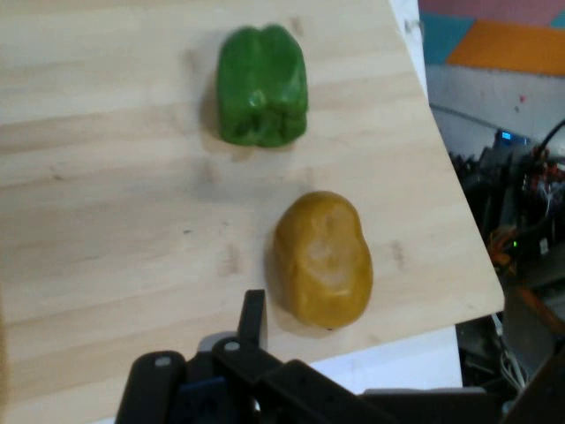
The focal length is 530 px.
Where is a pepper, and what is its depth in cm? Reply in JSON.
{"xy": [261, 93], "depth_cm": 36.6}
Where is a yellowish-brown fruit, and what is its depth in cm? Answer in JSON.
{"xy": [322, 253], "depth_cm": 34.3}
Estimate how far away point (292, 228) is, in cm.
35.3
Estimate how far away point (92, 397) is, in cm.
33.6
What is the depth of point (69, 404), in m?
0.332
